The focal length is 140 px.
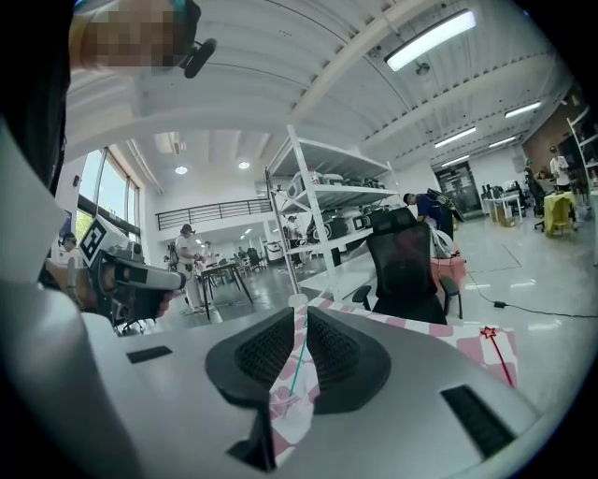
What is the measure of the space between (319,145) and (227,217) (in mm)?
6622

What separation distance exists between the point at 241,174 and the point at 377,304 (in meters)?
8.05

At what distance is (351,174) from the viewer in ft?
6.40

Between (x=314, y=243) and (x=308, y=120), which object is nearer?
(x=314, y=243)

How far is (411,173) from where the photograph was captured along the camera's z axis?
4.11m

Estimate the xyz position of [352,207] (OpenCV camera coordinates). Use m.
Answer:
(0.923, -0.523, 2.267)

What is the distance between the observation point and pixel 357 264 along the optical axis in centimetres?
160.0

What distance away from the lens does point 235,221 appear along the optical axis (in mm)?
6746

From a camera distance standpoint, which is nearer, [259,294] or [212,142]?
[259,294]

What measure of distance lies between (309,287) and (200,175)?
294.43 inches

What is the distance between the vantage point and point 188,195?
18.102ft

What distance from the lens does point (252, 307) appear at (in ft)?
6.95

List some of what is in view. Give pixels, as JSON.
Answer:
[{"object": "cup", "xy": [283, 404]}, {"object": "red star stick", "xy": [496, 351]}]

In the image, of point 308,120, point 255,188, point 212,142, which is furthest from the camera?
point 255,188

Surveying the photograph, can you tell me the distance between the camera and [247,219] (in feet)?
22.96

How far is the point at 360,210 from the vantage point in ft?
5.40

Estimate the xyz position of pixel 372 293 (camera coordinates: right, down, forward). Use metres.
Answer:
(0.682, 0.508, 1.161)

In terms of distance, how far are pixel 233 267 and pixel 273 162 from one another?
174.9 cm
